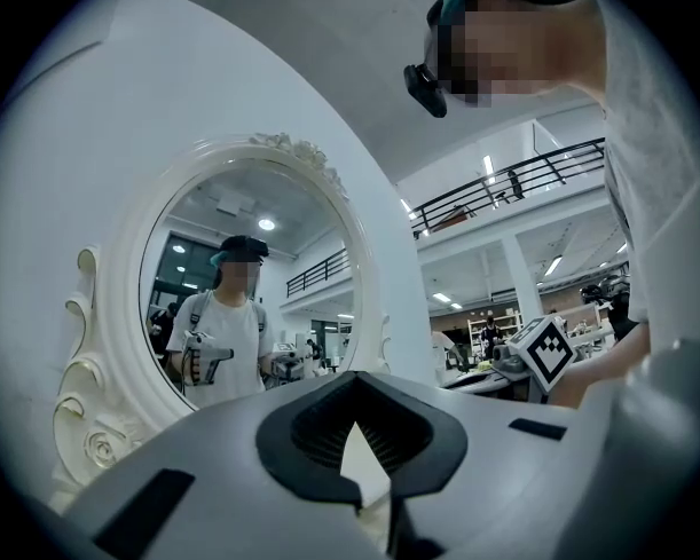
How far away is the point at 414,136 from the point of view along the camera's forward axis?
299.9 centimetres

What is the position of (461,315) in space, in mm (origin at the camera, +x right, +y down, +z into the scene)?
(4230, 1341, 5821)

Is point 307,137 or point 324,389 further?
point 307,137

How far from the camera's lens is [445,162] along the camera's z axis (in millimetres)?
3377

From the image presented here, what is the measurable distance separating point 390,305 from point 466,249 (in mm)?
2697

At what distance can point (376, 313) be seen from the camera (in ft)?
1.48

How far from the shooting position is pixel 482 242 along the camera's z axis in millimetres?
2302

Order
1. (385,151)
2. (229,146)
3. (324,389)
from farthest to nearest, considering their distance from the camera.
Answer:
(385,151)
(229,146)
(324,389)

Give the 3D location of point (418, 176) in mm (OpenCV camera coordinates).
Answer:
(1700, -2585, 3782)

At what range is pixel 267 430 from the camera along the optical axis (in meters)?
0.05

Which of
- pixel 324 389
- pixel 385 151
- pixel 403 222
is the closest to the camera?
pixel 324 389

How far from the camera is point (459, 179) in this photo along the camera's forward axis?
367.7 cm

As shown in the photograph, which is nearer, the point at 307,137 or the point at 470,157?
the point at 307,137

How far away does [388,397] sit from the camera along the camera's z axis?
71mm

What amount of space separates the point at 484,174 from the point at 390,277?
525.4 centimetres

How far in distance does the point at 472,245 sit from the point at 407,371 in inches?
107.29

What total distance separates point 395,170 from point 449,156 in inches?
53.26

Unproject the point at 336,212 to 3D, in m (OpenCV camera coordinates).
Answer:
(-0.040, -0.199, 0.488)

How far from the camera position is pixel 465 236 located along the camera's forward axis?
2501 millimetres

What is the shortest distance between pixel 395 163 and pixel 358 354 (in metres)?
4.45

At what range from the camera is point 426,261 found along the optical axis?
2934 mm

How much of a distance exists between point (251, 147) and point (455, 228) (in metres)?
3.12

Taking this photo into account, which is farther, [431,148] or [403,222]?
[431,148]
